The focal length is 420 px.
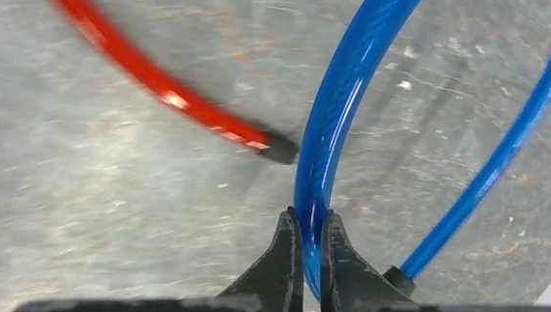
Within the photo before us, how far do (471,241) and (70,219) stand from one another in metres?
0.39

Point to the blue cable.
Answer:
[358, 64]

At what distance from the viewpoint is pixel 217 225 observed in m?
0.30

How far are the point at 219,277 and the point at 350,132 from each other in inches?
5.84

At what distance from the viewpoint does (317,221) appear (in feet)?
0.44

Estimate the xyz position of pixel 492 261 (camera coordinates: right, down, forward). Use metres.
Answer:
(0.270, 0.131, 0.489)

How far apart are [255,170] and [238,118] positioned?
42 millimetres

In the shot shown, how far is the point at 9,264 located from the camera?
0.25 meters

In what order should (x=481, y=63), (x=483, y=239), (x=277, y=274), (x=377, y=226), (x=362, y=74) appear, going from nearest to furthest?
(x=277, y=274) → (x=362, y=74) → (x=481, y=63) → (x=377, y=226) → (x=483, y=239)

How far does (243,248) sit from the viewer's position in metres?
0.32

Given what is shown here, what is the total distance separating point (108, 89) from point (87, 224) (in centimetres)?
8.5

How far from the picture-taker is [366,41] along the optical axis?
0.385 ft

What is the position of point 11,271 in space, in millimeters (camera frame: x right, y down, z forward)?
(-152, 68, 256)

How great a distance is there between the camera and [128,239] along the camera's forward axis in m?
0.28

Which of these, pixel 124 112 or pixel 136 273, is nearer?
pixel 124 112

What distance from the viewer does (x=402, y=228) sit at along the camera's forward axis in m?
0.39

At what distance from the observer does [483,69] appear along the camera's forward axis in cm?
34.0

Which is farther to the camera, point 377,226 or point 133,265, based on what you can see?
point 377,226
